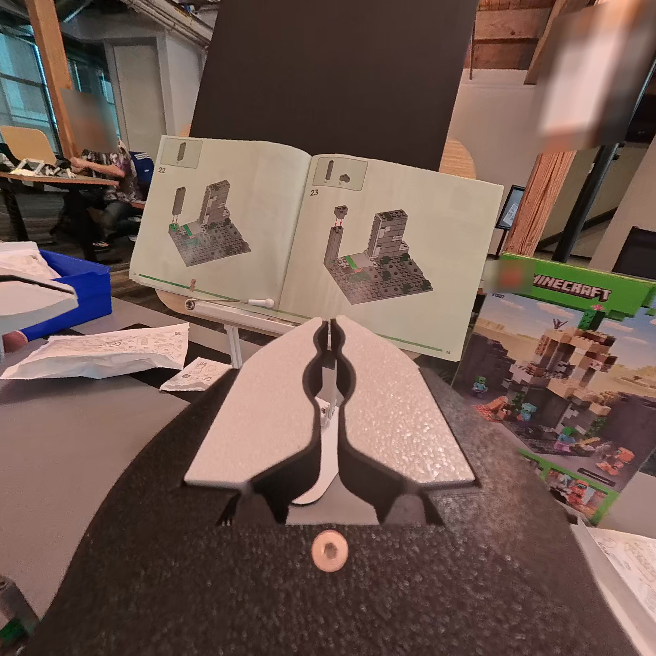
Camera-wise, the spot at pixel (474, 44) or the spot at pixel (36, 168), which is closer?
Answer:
the spot at pixel (36, 168)
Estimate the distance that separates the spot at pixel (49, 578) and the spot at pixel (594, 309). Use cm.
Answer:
approximately 53.2 centimeters
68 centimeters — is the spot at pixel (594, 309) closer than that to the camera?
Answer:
yes
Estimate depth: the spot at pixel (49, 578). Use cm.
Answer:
approximately 23.7 centimeters
